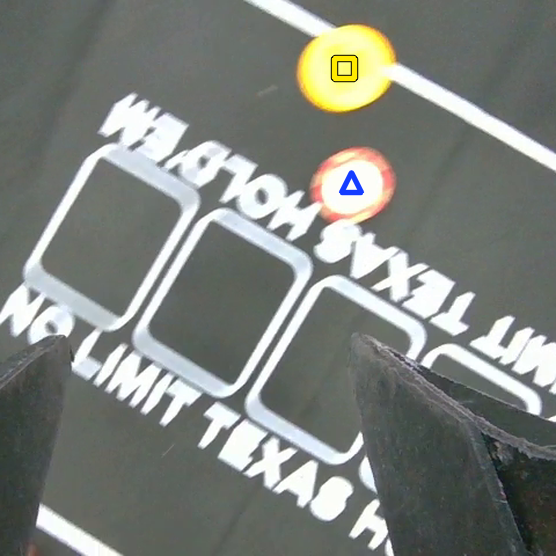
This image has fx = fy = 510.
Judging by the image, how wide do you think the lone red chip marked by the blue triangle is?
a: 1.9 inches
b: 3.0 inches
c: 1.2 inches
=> a: 1.9 inches
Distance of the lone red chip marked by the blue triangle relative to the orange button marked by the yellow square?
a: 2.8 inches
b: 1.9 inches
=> a: 2.8 inches
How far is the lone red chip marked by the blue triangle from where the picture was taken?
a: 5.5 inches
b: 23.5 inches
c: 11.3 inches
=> c: 11.3 inches
